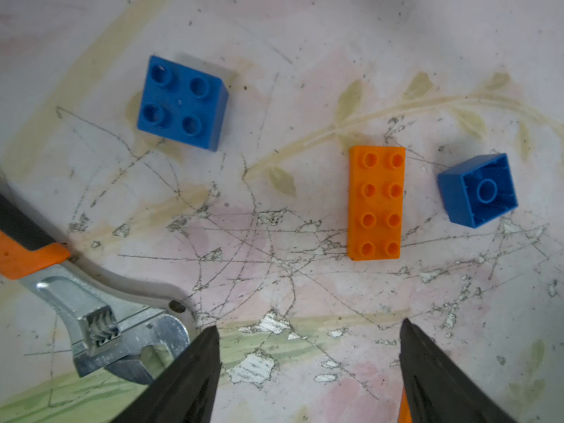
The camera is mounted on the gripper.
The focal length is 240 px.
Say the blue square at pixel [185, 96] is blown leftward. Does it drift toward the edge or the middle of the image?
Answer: the edge
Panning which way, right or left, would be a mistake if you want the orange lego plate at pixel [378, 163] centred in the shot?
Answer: left
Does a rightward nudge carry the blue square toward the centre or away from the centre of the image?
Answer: toward the centre
